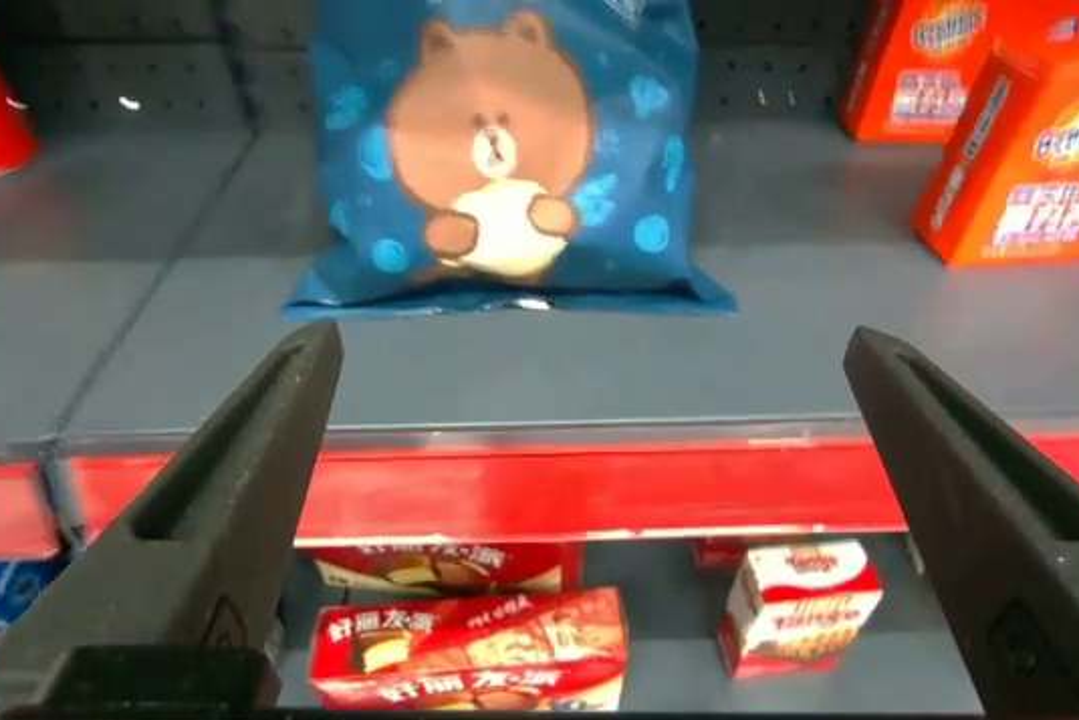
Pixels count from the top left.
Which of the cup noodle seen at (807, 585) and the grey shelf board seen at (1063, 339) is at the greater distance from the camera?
The cup noodle lies farther out.
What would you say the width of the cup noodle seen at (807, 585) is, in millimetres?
I'd estimate 126 mm.
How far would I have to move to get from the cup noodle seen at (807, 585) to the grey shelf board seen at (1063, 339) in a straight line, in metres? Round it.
0.29 m
